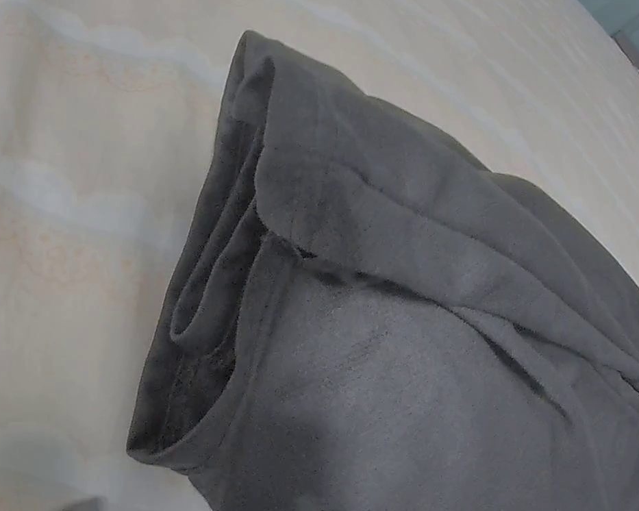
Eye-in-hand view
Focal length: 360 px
**What is the depth value of the point at (90, 430), in cm? Round it. Tell me briefly.**
I'd estimate 8 cm.

**what depth is the point at (46, 161) at
Answer in cm. Round it. Tell me briefly.**
It's 9 cm away.

**Check which of the point at (438, 36) and the point at (299, 16) is farther from the camera. Tell me briefly.**
It's the point at (438, 36).

**What's the straight distance from the point at (438, 36) over to the point at (166, 354), in cm? Round it. Tell me briefly.**
It comes to 27 cm.

**Can you see whether the point at (147, 179) or the point at (62, 459) is farther from the camera? Tell me briefly.**
The farther one is the point at (147, 179).

